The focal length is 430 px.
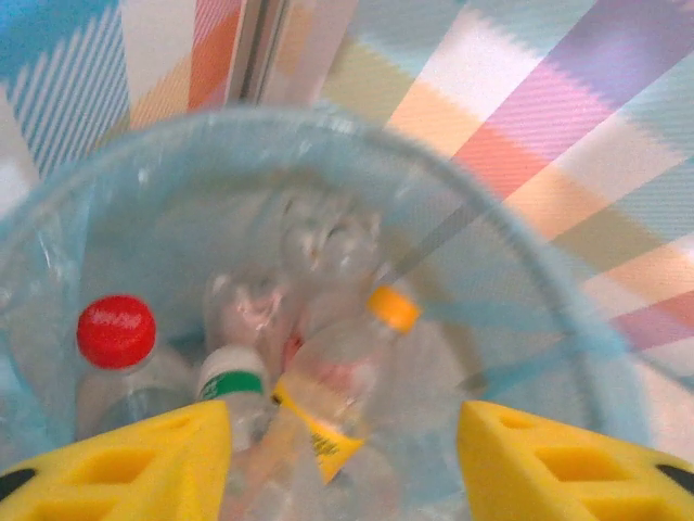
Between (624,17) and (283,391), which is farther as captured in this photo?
(624,17)

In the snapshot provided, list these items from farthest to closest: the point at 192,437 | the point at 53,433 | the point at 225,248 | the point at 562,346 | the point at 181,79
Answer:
1. the point at 181,79
2. the point at 225,248
3. the point at 562,346
4. the point at 53,433
5. the point at 192,437

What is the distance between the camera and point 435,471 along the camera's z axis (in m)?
0.285

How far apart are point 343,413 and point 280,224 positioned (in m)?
0.113

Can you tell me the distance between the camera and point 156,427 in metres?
0.076

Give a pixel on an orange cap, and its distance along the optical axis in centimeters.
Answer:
(394,308), 24.1 centimeters

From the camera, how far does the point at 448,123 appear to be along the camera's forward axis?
477mm

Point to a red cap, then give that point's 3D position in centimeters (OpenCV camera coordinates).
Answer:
(116, 331), at (-9.4, 2.9, 17.7)

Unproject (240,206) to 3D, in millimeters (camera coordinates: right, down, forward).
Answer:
(-59, -33, 252)

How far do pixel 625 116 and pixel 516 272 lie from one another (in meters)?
0.279

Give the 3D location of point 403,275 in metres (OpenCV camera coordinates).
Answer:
(0.045, 0.009, 0.307)

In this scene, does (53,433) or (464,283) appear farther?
(464,283)

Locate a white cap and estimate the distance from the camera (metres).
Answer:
(232,359), 0.240 metres

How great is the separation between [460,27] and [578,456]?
41.5 centimetres

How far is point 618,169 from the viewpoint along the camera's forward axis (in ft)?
1.461

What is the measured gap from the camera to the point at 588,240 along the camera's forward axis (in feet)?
1.746

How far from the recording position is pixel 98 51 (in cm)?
24.9

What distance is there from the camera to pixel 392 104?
486mm

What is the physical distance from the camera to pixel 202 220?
23.8 cm

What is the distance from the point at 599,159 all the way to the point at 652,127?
0.054 metres
